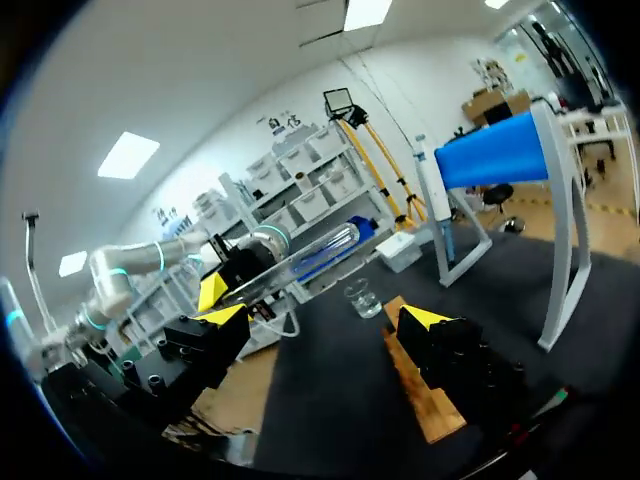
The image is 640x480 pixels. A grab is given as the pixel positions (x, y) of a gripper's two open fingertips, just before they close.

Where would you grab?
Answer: [[347, 306], [376, 287]]

